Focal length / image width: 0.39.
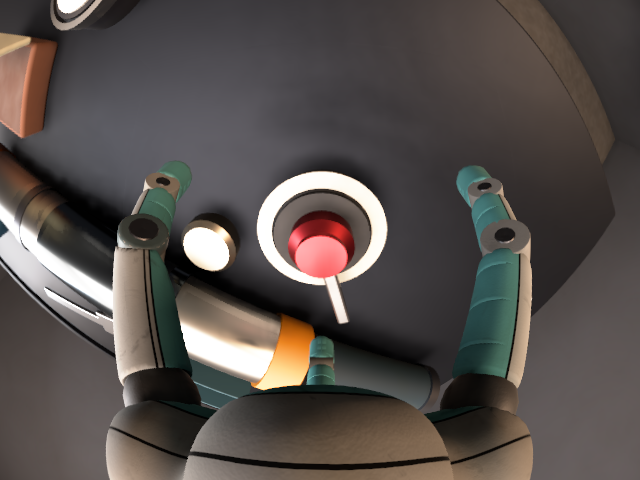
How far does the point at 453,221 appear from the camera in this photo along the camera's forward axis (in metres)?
0.266

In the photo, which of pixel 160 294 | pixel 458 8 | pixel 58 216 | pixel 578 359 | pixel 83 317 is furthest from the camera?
pixel 578 359

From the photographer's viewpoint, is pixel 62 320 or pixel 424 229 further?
pixel 62 320

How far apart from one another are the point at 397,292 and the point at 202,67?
1.151 ft

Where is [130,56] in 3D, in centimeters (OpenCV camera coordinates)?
(-20.6, -19.9, 16.6)

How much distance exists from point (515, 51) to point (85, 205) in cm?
58.9

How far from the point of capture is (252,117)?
213mm

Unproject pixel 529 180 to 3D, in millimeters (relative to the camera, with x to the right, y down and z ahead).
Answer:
(261, -74, 231)

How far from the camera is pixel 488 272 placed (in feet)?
0.238

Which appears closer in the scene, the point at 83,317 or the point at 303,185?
the point at 303,185

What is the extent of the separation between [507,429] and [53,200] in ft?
1.472

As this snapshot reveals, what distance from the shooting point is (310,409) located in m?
0.026

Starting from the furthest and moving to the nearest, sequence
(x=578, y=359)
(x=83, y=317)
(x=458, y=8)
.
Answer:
(x=578, y=359) > (x=83, y=317) > (x=458, y=8)

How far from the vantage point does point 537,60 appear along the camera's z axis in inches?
6.04

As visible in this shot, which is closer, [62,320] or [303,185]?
[303,185]

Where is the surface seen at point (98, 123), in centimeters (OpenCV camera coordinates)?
(-27.3, -14.4, 20.1)

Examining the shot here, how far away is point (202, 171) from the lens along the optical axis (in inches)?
9.51

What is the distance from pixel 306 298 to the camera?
0.332 metres

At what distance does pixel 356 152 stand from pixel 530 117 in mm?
216

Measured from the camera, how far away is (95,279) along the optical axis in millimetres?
204

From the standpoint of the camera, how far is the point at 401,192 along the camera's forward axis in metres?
0.251

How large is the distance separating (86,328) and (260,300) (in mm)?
590

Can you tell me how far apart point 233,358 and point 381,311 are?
21.0 cm
